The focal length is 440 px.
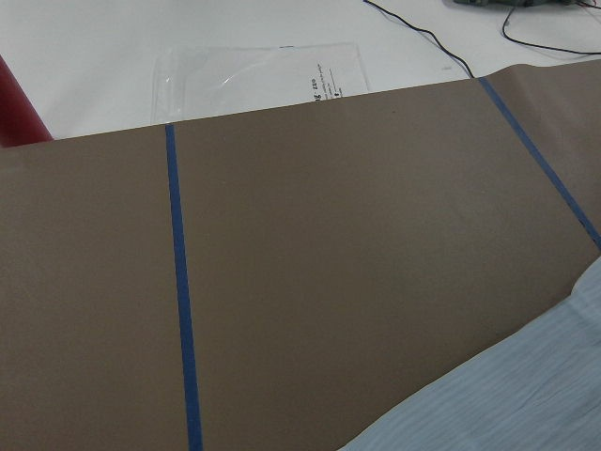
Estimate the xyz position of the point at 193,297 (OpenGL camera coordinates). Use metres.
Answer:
(-0.095, -0.061, -0.388)

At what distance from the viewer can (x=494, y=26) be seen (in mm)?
815

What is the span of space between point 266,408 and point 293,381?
2.9 centimetres

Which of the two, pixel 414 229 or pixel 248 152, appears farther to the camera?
pixel 248 152

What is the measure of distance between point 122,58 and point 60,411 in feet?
1.989

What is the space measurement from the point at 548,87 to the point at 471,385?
41.0 cm

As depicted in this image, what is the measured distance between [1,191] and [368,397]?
0.417 m

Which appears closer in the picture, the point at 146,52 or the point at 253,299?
the point at 253,299

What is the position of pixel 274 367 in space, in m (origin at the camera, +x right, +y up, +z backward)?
(-0.021, -0.113, -0.354)

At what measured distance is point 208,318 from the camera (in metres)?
0.377

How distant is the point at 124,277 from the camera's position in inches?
15.67

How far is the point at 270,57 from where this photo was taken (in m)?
0.751

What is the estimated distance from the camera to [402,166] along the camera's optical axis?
18.83 inches

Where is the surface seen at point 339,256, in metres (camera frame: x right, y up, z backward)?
(0.036, -0.027, -0.414)

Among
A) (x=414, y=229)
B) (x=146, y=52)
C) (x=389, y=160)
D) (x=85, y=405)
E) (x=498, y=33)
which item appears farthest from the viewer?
(x=498, y=33)

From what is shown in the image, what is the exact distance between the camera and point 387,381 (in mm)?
350

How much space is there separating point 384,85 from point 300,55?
0.157 meters

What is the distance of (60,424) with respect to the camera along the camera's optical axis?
0.327 m

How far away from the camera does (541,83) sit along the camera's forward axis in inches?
22.00

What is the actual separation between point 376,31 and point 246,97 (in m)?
0.292

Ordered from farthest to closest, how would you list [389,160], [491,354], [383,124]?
[383,124] > [389,160] > [491,354]

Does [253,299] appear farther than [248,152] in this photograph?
No

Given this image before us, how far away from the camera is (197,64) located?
739 mm
